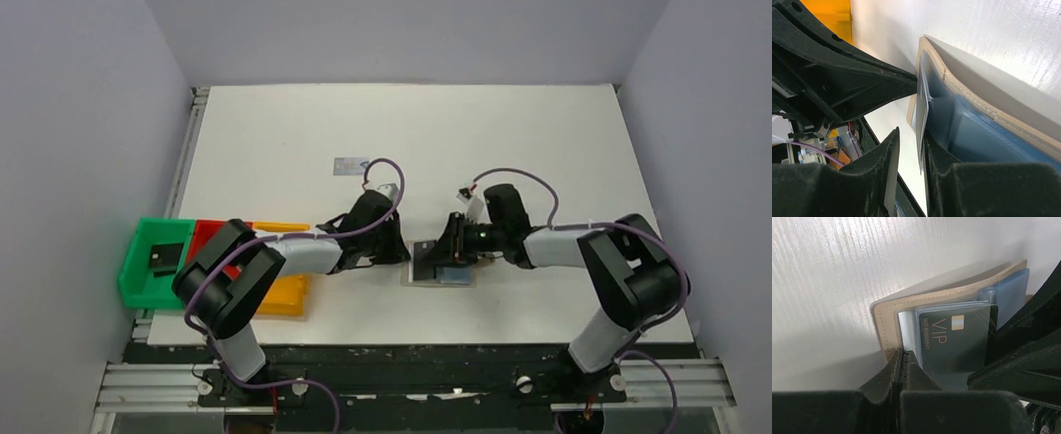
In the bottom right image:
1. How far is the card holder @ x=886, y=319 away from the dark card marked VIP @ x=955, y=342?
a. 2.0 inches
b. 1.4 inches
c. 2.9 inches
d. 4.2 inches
a
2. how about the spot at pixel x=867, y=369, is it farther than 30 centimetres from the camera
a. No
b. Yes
a
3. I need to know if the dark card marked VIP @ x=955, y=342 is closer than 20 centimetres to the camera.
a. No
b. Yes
b
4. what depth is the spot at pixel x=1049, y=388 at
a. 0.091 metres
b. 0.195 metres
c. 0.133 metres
c
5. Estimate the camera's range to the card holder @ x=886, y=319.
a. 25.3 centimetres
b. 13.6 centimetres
b
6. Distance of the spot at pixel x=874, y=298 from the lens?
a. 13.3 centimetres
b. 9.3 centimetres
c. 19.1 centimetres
a
